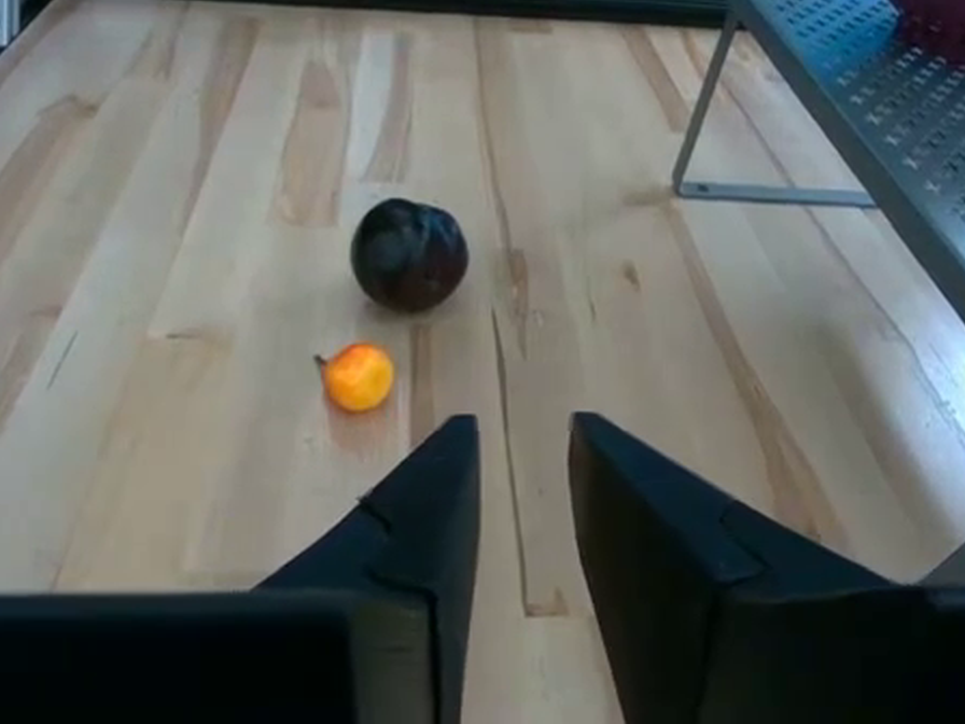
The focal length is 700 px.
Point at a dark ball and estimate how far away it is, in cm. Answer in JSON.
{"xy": [406, 240], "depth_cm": 34.1}
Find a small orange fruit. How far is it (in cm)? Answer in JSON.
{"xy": [358, 371], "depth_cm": 31.5}
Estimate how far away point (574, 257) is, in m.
0.42
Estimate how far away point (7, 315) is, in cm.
35.5
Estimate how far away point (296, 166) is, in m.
0.47
